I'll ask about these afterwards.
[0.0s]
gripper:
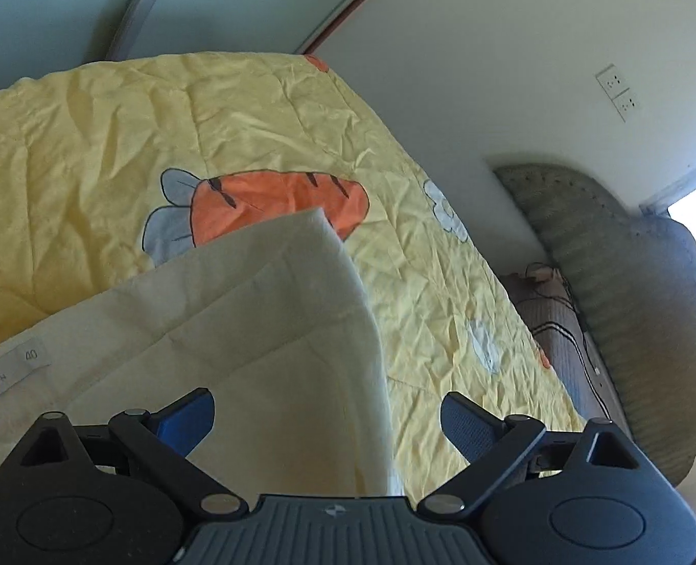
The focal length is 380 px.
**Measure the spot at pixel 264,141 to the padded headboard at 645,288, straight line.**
54.0 inches

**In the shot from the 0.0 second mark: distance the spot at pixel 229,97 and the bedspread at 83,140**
5.8 inches

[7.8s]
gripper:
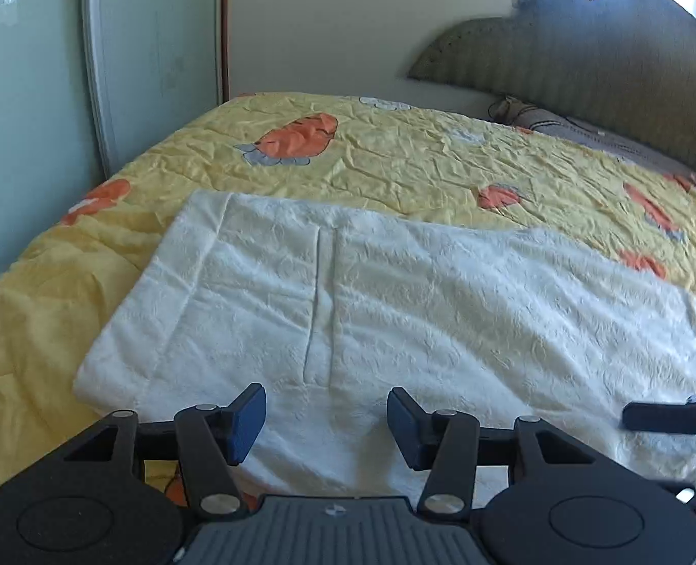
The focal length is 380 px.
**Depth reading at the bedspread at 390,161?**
17.2 inches

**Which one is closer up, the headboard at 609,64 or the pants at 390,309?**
The pants

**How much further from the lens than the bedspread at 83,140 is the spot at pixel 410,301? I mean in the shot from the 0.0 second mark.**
7.0 inches

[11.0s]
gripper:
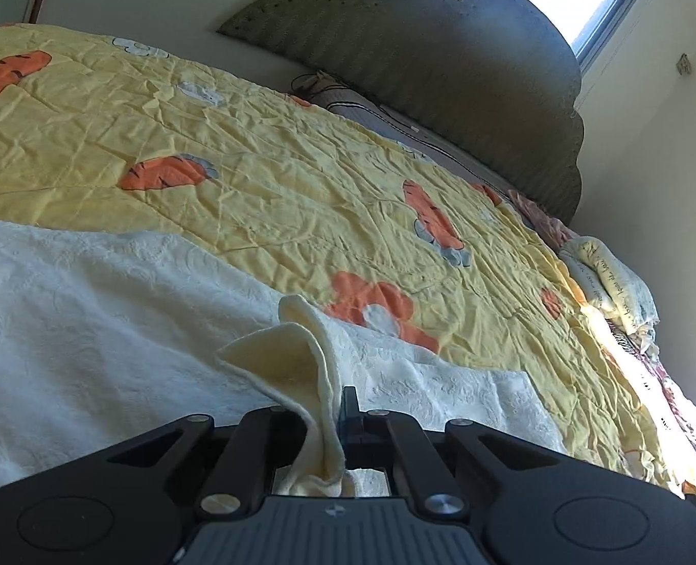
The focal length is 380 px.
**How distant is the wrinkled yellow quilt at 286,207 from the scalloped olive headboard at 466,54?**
54.3 inches

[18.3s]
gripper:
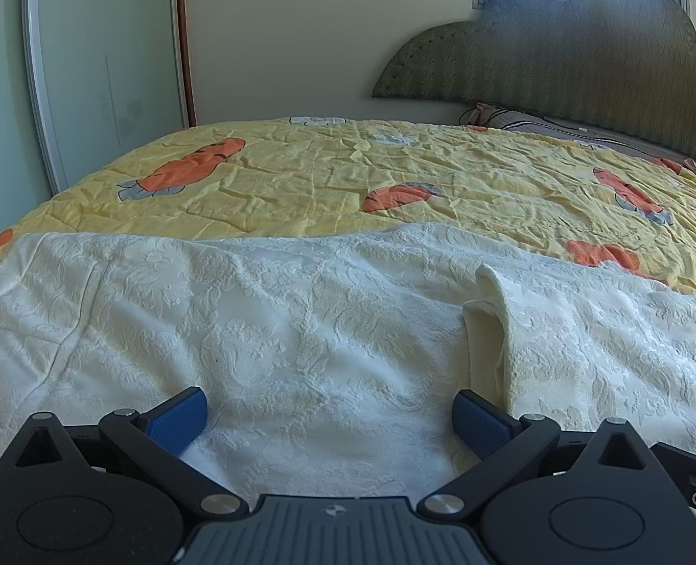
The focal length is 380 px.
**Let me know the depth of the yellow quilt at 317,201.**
12.5 inches

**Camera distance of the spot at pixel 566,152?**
22.7 inches

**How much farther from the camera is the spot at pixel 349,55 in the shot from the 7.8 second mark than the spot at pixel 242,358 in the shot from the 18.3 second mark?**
44.4 inches

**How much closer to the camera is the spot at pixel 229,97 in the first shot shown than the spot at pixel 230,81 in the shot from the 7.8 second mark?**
42.6 inches

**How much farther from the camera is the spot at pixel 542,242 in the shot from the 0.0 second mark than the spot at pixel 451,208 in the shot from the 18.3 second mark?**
33.7 inches

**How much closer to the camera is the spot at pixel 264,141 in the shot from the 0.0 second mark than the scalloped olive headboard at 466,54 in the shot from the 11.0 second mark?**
38.4 inches

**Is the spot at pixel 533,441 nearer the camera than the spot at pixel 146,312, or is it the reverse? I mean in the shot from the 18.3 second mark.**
The spot at pixel 533,441

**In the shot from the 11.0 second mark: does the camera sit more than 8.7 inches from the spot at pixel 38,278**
No

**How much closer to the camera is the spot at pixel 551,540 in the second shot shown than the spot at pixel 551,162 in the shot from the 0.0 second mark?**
39.9 inches

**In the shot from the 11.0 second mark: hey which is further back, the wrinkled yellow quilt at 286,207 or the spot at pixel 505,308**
The spot at pixel 505,308

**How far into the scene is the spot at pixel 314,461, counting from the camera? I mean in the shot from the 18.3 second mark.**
4.6 inches

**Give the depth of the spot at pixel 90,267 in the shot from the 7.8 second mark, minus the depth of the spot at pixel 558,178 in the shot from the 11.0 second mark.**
-63.3 inches

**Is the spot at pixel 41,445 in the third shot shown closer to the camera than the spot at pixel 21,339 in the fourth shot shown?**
Yes

